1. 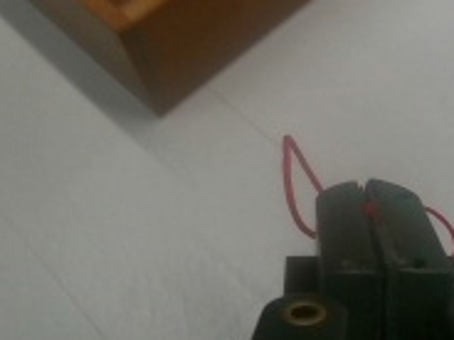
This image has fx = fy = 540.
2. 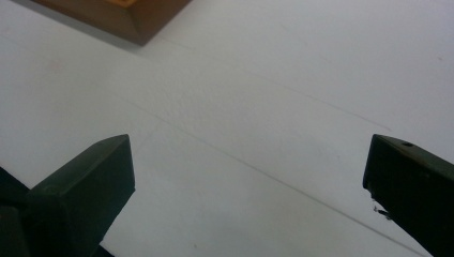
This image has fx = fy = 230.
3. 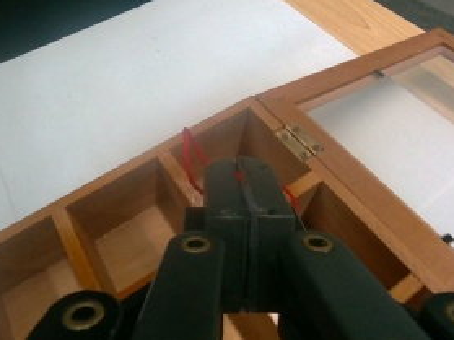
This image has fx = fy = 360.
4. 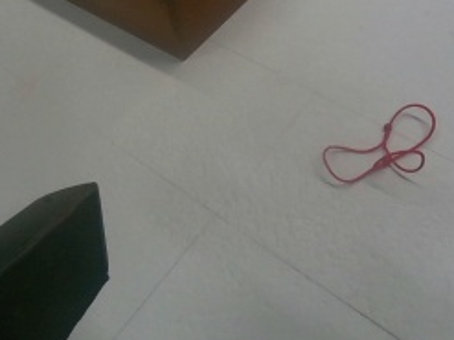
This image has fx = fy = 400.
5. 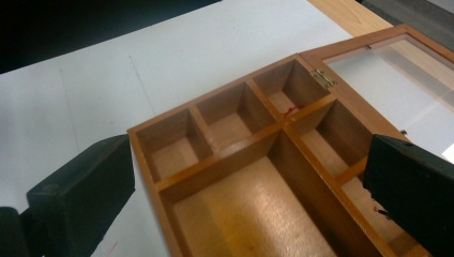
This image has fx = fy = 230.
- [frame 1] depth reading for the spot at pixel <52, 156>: 0.227 m
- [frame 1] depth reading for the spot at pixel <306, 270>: 0.093 m
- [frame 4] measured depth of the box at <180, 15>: 0.230 m
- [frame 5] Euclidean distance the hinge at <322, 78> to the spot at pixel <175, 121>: 0.151 m
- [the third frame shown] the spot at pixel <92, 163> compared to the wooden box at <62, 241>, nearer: the wooden box at <62, 241>
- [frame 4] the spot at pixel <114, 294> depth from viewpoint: 0.191 m
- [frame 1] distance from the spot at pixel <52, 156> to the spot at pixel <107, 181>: 0.027 m
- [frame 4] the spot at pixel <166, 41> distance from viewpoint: 0.250 m
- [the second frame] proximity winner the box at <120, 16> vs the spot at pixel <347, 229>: the spot at pixel <347, 229>
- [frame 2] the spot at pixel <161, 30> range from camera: 0.286 m
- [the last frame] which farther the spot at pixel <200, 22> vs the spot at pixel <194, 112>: the spot at pixel <200, 22>
